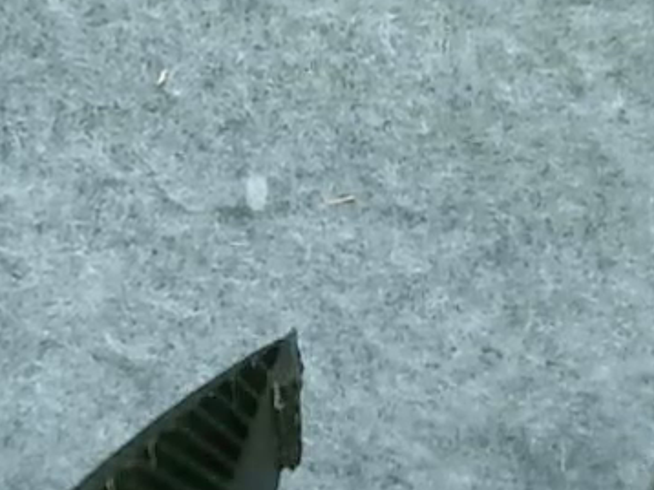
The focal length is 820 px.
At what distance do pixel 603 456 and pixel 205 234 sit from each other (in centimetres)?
8.0

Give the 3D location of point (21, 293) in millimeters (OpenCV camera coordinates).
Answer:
(-55, 9, 151)

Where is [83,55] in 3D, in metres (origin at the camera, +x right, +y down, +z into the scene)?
(-0.043, -0.033, 0.146)

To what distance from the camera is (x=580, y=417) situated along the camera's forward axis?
0.470 feet

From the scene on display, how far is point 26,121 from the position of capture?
0.486ft

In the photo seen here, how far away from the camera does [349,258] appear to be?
145 mm

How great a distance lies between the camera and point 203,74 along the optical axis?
0.14 m

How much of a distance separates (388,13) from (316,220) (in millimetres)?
37

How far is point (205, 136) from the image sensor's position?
14.5cm

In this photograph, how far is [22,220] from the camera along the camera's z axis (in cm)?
15.0

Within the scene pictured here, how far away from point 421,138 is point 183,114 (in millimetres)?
42

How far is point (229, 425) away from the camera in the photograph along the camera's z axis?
11.2 centimetres

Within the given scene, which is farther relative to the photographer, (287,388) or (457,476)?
(457,476)

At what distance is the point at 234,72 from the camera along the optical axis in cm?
14.4

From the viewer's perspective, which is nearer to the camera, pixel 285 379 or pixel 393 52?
pixel 285 379

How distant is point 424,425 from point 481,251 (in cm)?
3.2

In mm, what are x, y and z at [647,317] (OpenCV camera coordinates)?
(55, 12, 141)

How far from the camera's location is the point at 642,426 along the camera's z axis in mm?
143

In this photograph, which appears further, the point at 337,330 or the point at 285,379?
the point at 337,330

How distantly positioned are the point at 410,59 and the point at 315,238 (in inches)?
1.37

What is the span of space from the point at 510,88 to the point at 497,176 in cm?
1.5
